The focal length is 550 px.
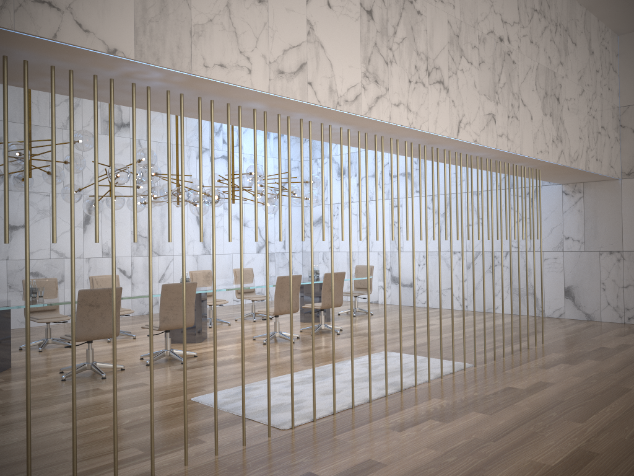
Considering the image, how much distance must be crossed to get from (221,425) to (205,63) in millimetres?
2770

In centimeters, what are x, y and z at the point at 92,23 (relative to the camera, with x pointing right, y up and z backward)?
(-120, 115, -294)

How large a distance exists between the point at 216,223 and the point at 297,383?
26.3 feet

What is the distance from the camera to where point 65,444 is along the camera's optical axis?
403 cm

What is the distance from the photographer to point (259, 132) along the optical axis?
14122 millimetres

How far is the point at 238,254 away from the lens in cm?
1357

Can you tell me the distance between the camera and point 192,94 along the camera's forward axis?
384 centimetres

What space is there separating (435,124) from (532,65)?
99.3 inches

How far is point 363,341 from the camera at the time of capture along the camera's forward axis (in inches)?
319

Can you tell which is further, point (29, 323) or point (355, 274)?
point (355, 274)

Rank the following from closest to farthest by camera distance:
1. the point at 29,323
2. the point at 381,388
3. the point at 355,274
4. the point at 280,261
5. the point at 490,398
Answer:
the point at 29,323 < the point at 490,398 < the point at 381,388 < the point at 355,274 < the point at 280,261

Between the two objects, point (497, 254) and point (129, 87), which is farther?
point (497, 254)

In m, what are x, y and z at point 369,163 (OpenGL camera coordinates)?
(1.28, 1.81, -13.46)

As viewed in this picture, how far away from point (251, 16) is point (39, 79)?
1.42m

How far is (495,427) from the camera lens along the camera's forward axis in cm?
425

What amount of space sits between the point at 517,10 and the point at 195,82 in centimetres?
483

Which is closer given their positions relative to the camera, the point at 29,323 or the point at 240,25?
the point at 29,323

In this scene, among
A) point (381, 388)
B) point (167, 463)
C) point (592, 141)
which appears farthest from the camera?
point (592, 141)

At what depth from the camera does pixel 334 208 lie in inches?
562

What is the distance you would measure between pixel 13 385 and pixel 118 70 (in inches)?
162

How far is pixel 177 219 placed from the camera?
12.4 meters

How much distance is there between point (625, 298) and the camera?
949cm

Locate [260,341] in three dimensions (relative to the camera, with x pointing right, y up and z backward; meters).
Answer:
(-0.84, -1.55, -8.23)
